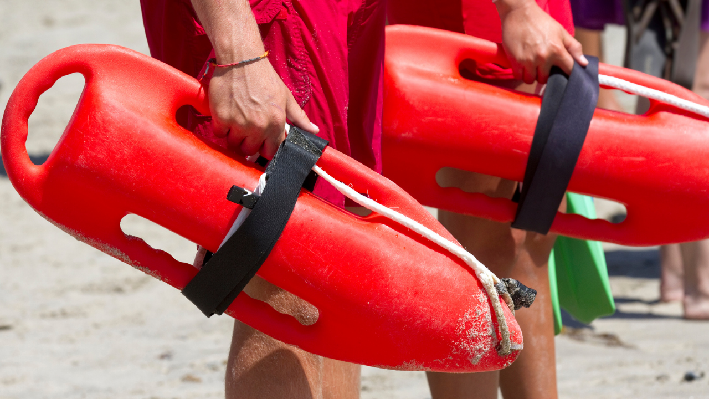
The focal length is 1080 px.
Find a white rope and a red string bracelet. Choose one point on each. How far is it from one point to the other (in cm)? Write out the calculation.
White rope: pixel (438, 240), depth: about 121.6 cm
Red string bracelet: pixel (217, 65), depth: about 115.6 cm
Difference in the image plane: about 30.8 cm
Depth difference = 121.6 - 115.6 = 6.0 cm
Distance = sqrt(difference in the image plane^2 + depth difference^2) = sqrt(30.8^2 + 6.0^2) = 31.4 cm
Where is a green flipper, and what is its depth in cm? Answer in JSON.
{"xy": [579, 272], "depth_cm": 191.0}
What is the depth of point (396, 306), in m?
1.188
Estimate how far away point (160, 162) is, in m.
1.171
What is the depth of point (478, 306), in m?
1.225
